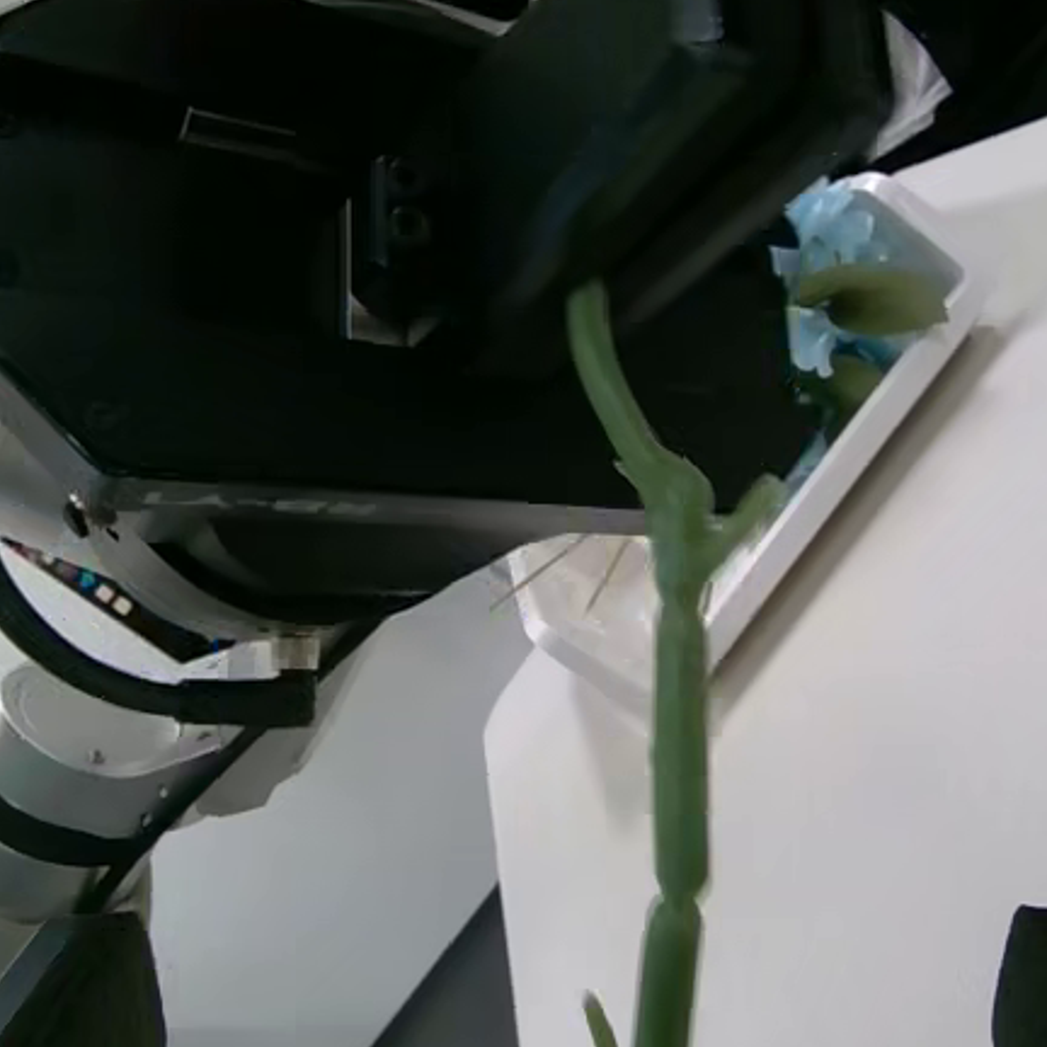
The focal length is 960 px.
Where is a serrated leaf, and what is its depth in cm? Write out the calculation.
Position in the image: (864, 301)
Endpoints: (870, 265), (870, 335)
Apparent span = 335 - 265 = 70 px
Real span ≈ 4.6 cm
Distance = focal length * real span / apparent span = 960 * 4.6 / 70 = 63.1 cm
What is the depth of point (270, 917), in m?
2.533
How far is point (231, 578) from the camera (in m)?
0.165
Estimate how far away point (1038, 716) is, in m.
0.372
